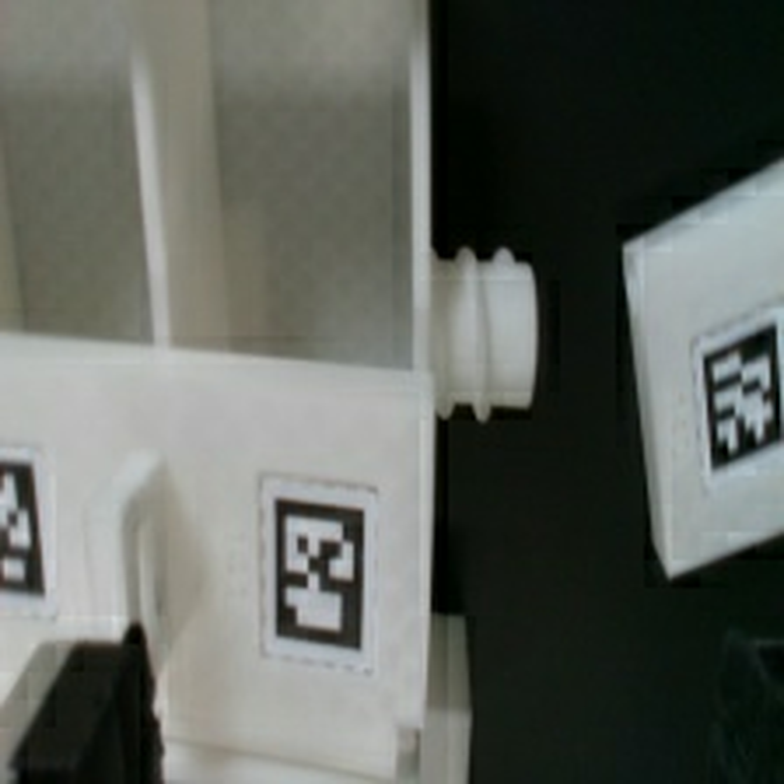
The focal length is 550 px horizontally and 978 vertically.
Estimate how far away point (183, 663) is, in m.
0.130
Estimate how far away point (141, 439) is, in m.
0.122
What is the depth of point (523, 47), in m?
0.155
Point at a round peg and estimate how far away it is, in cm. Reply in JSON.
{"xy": [491, 327], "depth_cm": 13.0}
